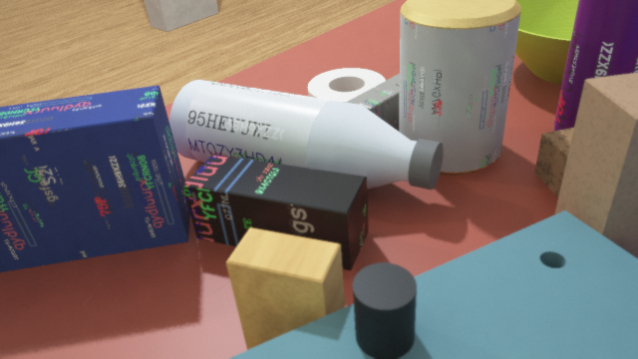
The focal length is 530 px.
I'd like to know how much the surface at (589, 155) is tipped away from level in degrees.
90°.
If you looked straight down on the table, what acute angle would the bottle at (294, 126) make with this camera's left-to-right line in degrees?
27°.
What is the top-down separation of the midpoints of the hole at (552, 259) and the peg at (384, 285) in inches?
3 in.
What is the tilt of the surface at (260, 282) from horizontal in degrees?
90°.
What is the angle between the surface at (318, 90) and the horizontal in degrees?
1°.
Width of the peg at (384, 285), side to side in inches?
1 in.
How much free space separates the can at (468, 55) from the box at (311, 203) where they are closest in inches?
3 in.
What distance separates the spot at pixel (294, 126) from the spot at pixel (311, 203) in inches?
3 in.
